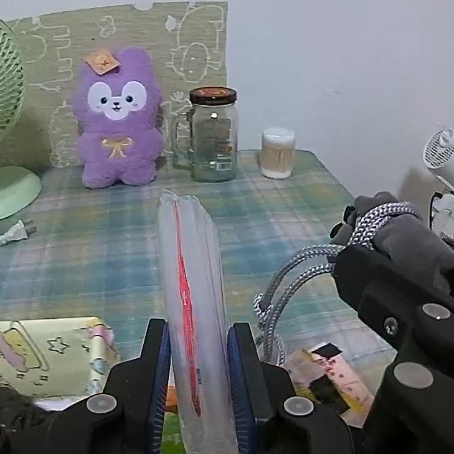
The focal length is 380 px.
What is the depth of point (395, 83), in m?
0.663
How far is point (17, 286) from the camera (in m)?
0.405
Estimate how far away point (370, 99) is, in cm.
67.7
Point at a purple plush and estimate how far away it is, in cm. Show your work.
Position in the image: (116, 107)
Edge pixels: (80, 124), (156, 113)
Span in the image = sqrt((156 - 80)^2 + (124 - 113)^2) = 77 px
True span: about 11.9 cm
Distance = focal length * true span / span in the image = 380 * 11.9 / 77 = 58.7 cm
